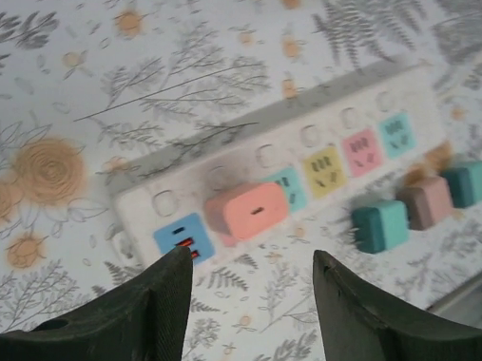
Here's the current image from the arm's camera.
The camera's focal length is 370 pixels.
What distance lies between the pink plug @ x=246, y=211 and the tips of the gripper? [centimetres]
The fingertips are 8.3 centimetres from the pink plug @ x=246, y=211.
